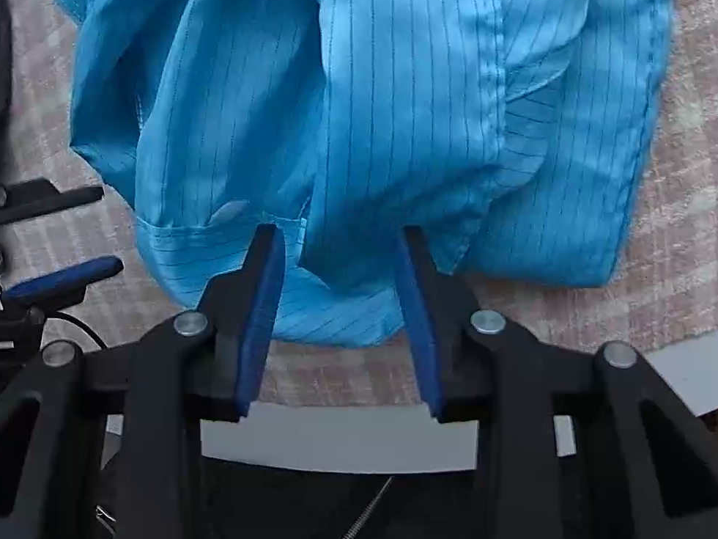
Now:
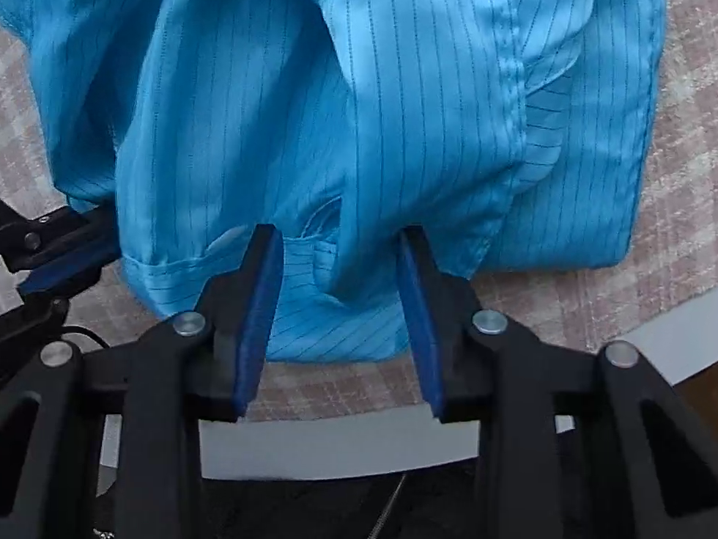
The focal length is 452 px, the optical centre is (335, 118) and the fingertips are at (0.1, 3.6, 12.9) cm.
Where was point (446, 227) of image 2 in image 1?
[423, 217]
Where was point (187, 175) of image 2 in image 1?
[198, 149]
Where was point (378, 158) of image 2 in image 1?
[346, 144]
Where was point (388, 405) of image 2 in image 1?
[372, 402]
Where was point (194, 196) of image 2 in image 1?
[202, 170]
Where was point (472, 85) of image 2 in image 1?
[448, 86]
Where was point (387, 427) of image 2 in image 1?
[372, 424]
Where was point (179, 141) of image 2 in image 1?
[194, 118]
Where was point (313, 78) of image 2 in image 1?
[316, 72]
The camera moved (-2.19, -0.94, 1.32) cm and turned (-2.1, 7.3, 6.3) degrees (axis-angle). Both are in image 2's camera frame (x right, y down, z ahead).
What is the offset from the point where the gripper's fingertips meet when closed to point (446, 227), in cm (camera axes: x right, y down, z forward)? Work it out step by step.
In image 1: (423, 217)
Lens distortion: small
Without the rotation = (423, 217) rotated by (2.1, -7.3, -6.3) degrees = (373, 191)
Shift in x = 373 - 446 = -73 px
Pixels from centre = 373 - 335 = 38 px
Depth = (focal length · move right - pixels from centre · move ahead) / shift = (452 · (-2.19) - 38 · 1.32) / (-73) = (-989.88 - 50.16) / (-73) = -1040.04 / (-73) = 14.2 cm
Right of the camera ≈ 3.6 cm
Down from the camera ≈ 3.6 cm
Offset = (right, down, depth) - fingertips = (3.6, 3.6, 14.2) - (0.1, 3.6, 12.9) = (3.5, 0.0, 1.3) cm
Between the fingers? maybe
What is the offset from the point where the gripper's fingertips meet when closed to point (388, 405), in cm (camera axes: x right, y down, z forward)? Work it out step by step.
In image 1: (372, 402)
Lens distortion: large, but it has little effect on this depth
Without the rotation = (372, 402) rotated by (2.1, -7.3, -6.3) degrees = (343, 375)
Shift in x = 343 - 388 = -45 px
Pixels from centre = 343 - 335 = 8 px
Depth = (focal length · move right - pixels from centre · move ahead) / shift = (452 · (-2.19) - 8 · 1.32) / (-45) = (-989.88 - 10.56) / (-45) = -1000.44 / (-45) = 22.2 cm
Right of the camera ≈ 3.1 cm
Down from the camera ≈ 16.6 cm
Offset = (right, down, depth) - fingertips = (3.1, 16.6, 22.2) - (0.1, 3.6, 12.9) = (3.0, 13.0, 9.3) cm
Between the fingers? no
